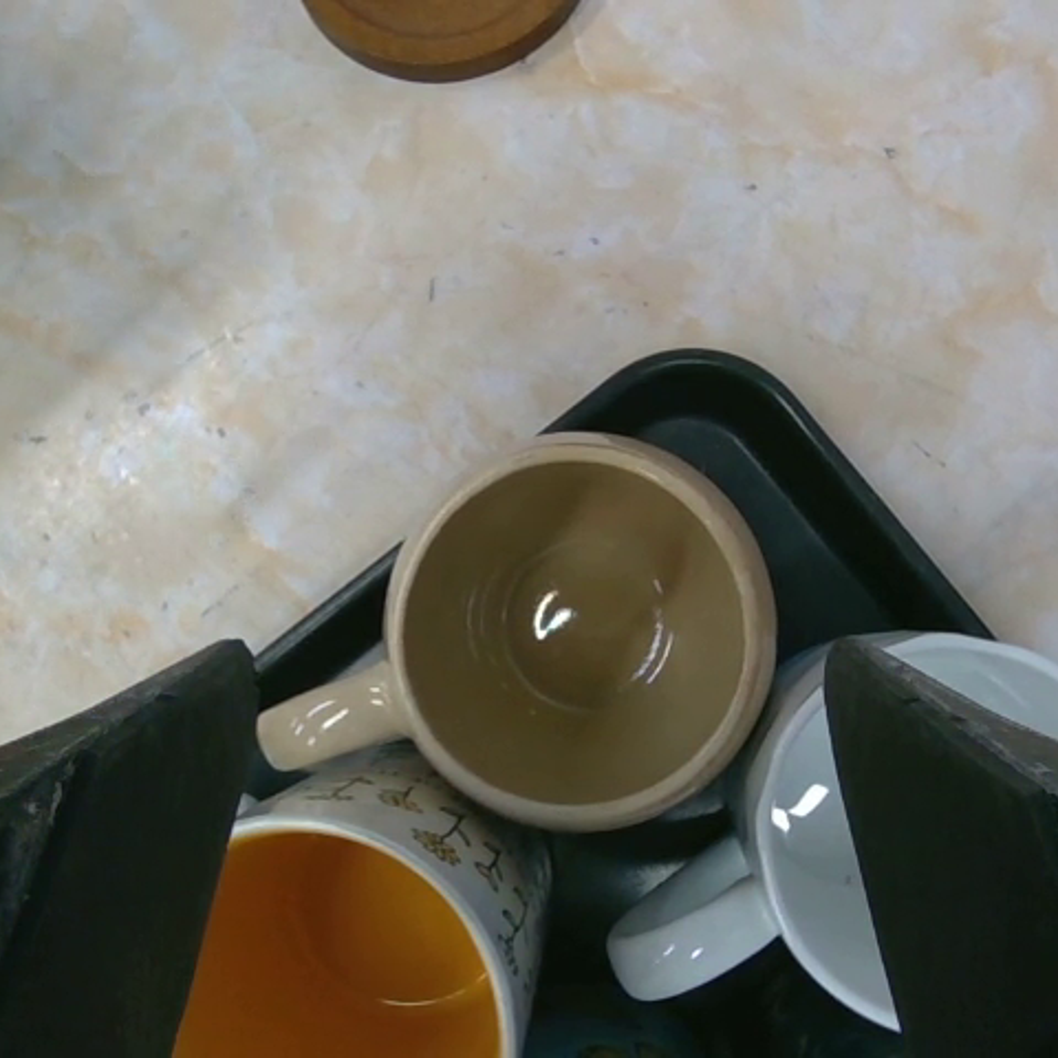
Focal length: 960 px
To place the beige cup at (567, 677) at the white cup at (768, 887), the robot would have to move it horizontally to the right in the image.
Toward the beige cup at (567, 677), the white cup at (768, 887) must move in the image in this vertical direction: up.
